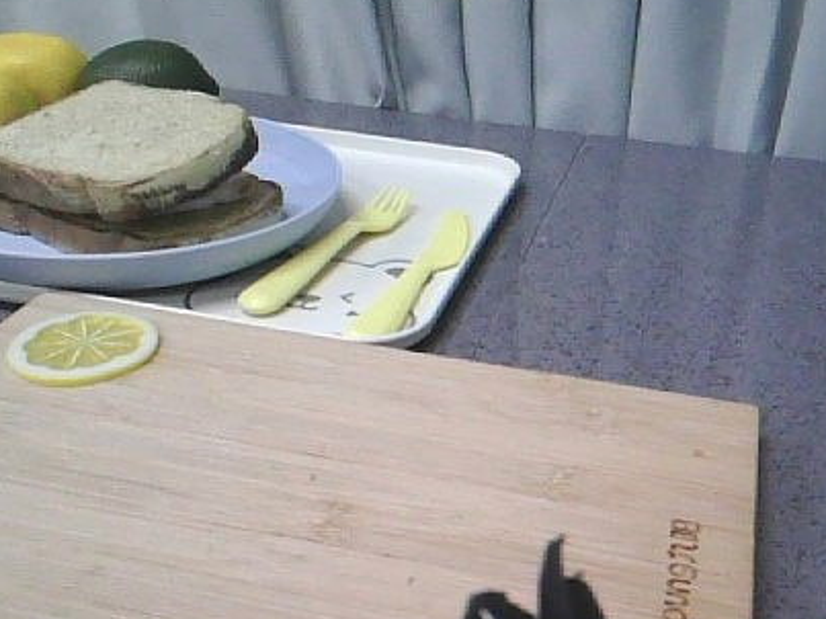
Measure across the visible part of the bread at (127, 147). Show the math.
Actual span ≈ 12.0 cm
Endpoints: (10, 197), (231, 104)
Span in the image = √((231 − 10)² + (197 − 104)²) = 240 px
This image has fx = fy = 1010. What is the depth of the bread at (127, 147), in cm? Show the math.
Depth = focal length × actual span ÷ span in the image = 1010 × 12.0 ÷ 240 = 50.5 cm
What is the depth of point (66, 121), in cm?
54.2
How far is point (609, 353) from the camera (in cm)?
48.7
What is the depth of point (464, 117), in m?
0.783
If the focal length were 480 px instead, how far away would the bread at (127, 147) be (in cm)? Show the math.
Depth = focal length × actual span ÷ span in the image = 480 × 12.0 ÷ 240 = 24.0 cm
